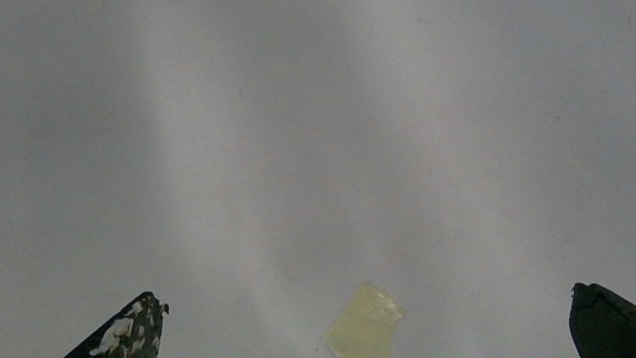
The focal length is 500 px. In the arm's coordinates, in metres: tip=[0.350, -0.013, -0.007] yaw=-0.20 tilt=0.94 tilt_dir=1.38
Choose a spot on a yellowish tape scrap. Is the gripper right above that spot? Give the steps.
Yellowish tape scrap: at (365, 332)
Where the gripper would land: (356, 355)
Offset right in the image ~ 0.004 m
Offset up in the image ~ 0.008 m
Image right, in the arm's axes = (cos(yaw), sin(yaw)) = (cos(-0.20), sin(-0.20)) = (0.980, -0.199)
Image up, in the arm's axes = (-sin(yaw), cos(yaw)) = (0.199, 0.980)
Move = offset right * image right + offset up * image up = 0.004 * (0.980, -0.199) + 0.008 * (0.199, 0.980) = (0.006, 0.007) m
New position = tip + move = (0.350, -0.013) + (0.006, 0.007) = (0.356, -0.006) m
Length of the move = sqrt(0.006**2 + 0.007**2) = 0.009 m
Lined up (within 0.02 m)? 0.009 < 0.02, so yes
